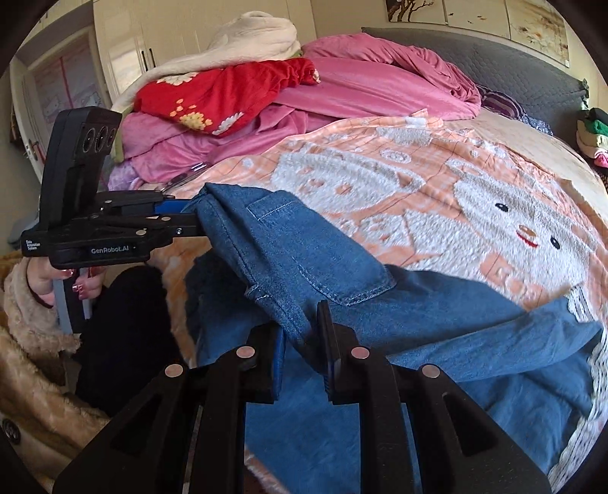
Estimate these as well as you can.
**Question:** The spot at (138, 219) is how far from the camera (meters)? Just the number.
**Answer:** 0.13

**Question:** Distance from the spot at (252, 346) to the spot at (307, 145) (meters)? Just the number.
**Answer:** 0.44

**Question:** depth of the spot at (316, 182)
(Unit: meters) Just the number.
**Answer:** 0.36

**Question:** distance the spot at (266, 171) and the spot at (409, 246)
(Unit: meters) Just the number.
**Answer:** 0.30

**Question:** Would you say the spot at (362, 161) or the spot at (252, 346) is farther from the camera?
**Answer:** spot at (362, 161)

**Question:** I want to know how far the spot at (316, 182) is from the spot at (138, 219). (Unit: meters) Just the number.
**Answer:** 0.28

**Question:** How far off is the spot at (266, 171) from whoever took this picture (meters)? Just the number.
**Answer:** 0.42

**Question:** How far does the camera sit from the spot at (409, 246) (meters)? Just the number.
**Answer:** 0.24

